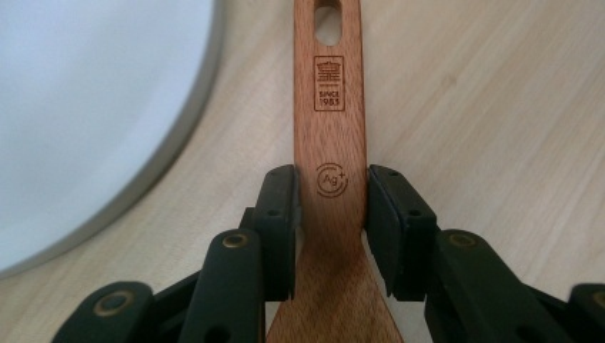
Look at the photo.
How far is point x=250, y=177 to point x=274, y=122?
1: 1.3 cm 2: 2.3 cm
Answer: 2
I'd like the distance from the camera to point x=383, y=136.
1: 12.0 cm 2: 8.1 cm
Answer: 1
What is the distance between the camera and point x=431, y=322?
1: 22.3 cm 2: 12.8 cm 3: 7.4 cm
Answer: 3
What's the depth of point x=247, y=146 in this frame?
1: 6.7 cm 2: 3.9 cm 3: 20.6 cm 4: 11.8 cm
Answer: 4
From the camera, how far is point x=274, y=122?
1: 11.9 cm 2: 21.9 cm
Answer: 1
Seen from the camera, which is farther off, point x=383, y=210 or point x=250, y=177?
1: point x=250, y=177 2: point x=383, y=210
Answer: 1
